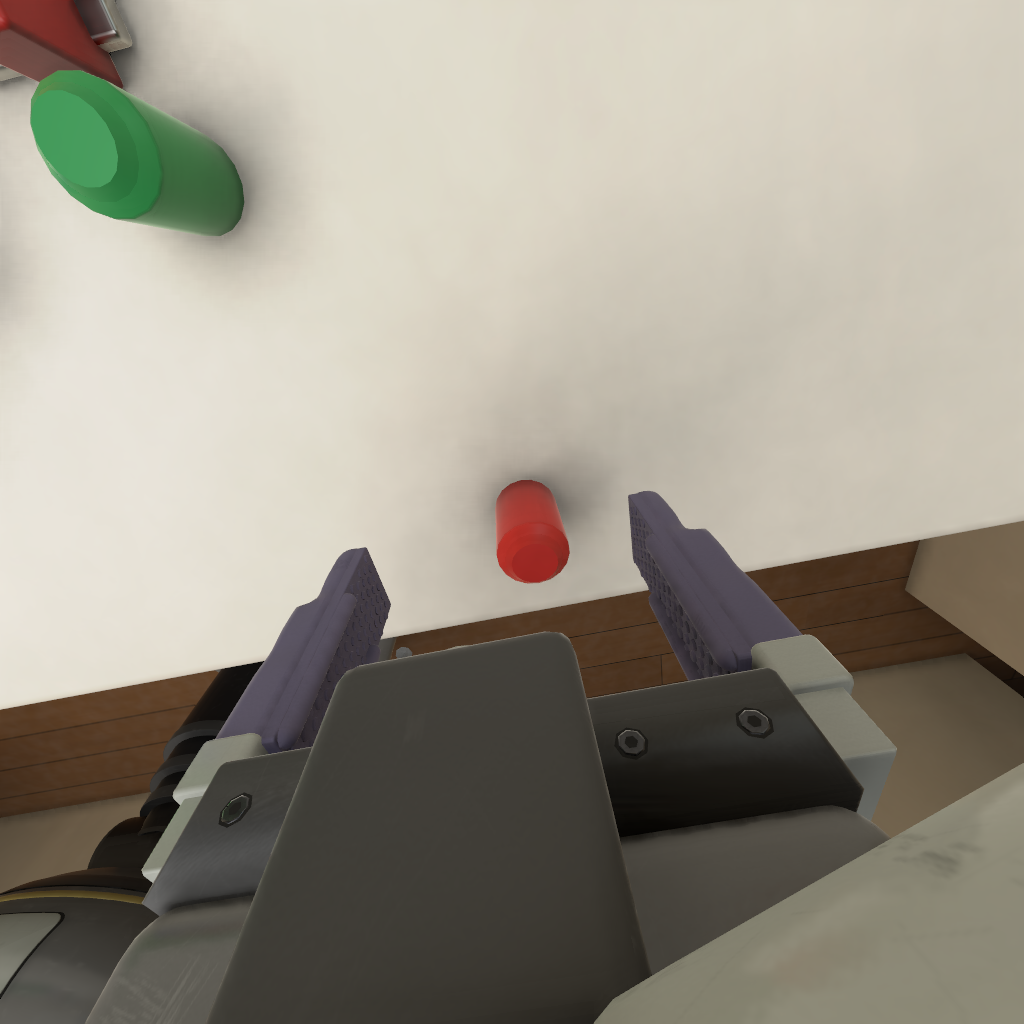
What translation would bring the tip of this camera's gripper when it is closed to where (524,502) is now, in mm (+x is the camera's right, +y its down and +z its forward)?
(10, -20, 59)

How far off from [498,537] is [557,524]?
0.030 m

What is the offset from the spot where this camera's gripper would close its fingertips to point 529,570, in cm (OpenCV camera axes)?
(1.2, 1.3, 4.3)

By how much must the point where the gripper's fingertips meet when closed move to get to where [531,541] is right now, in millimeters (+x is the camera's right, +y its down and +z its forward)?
(12, -1, 37)

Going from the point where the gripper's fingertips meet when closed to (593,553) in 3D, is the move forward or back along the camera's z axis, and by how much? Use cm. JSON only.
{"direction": "forward", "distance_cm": 11.0}

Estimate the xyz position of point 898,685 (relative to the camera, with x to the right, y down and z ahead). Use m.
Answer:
(1.224, 0.550, 1.338)

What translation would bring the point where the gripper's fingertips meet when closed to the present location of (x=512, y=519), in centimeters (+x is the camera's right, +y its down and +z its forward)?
(0.4, -1.1, 4.9)

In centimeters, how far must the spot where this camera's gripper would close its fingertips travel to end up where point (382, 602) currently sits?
4.9

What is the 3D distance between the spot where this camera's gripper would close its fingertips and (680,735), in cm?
10.2

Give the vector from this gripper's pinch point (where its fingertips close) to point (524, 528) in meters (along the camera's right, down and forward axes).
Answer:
(0.009, -0.007, 0.040)

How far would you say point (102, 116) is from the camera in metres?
0.121

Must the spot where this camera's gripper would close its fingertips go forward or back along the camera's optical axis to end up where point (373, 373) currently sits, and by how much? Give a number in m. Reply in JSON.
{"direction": "forward", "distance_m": 0.054}

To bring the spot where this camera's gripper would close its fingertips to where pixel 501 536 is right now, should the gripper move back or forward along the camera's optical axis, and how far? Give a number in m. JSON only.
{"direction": "forward", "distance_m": 0.046}

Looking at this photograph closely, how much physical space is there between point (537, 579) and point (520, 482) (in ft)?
0.201

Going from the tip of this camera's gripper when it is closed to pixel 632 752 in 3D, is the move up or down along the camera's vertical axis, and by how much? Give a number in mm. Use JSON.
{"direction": "down", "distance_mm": 19}

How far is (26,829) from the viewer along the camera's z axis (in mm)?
1496

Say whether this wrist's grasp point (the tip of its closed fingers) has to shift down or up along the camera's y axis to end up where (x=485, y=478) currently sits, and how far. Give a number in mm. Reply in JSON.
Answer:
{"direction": "up", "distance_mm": 34}

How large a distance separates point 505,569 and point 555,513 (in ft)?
0.127

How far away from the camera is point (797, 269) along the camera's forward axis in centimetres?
19.8

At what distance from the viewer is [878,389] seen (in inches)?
8.94
